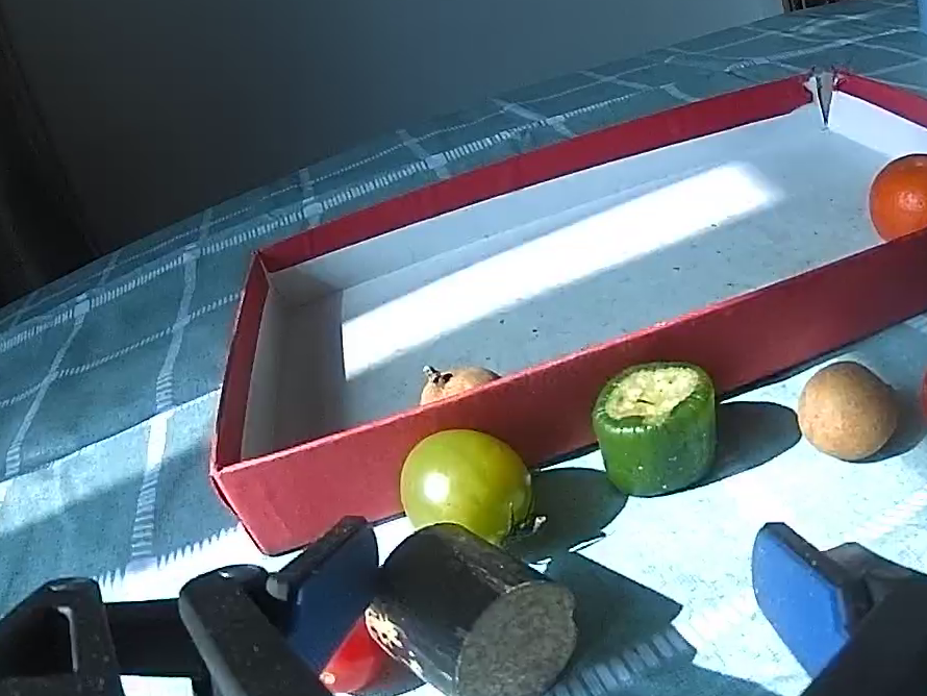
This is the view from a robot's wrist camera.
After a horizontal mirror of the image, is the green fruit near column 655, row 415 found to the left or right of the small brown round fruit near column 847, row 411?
Right.
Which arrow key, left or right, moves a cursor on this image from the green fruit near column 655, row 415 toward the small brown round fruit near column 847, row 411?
Right.
